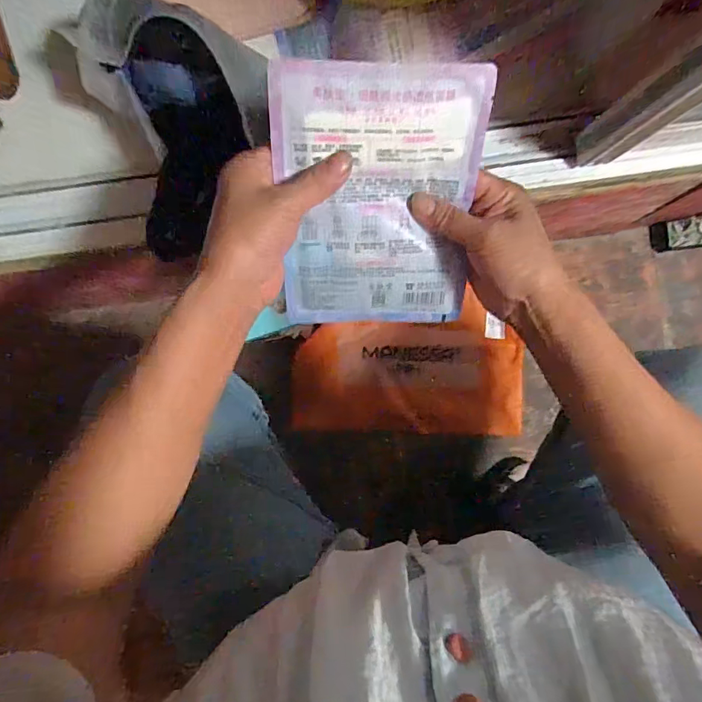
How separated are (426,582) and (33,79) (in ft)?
1.949

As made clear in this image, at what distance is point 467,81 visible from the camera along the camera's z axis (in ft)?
0.918

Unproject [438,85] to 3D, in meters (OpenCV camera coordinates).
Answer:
(0.051, -0.156, 0.278)

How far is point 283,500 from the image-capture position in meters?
0.436

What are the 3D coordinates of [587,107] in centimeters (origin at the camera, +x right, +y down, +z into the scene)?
(22.5, -23.2, 45.1)

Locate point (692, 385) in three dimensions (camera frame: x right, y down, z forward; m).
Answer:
(0.301, 0.031, 0.419)

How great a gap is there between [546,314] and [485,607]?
18.0 centimetres

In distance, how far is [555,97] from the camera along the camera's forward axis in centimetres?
45.7

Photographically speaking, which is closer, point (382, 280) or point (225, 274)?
point (225, 274)

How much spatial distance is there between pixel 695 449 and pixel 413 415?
473 millimetres

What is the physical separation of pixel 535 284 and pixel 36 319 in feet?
1.759

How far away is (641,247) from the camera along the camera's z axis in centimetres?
74.3

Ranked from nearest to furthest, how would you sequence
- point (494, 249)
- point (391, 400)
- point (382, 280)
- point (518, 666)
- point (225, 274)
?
point (518, 666)
point (225, 274)
point (494, 249)
point (382, 280)
point (391, 400)

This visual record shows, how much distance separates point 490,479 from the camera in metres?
0.724

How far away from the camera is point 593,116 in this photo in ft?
1.487

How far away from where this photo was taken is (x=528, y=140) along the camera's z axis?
49.1cm

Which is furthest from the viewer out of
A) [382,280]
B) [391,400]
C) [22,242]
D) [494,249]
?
[391,400]

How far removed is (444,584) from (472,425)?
20.47 inches

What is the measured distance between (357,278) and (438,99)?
12.4cm

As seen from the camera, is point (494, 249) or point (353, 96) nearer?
point (353, 96)

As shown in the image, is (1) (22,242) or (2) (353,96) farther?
(1) (22,242)

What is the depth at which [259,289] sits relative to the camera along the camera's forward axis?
0.940ft

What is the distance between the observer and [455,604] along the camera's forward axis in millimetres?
218
